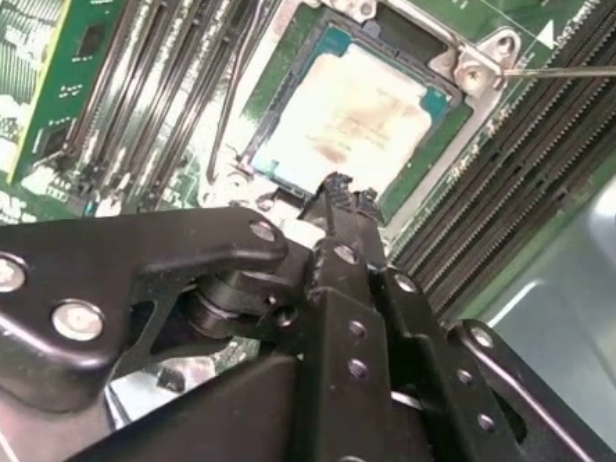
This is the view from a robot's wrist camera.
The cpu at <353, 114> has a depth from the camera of 6.9 inches.
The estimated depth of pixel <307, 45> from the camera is 6.6 inches.
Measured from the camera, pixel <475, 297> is 8.7 inches away.
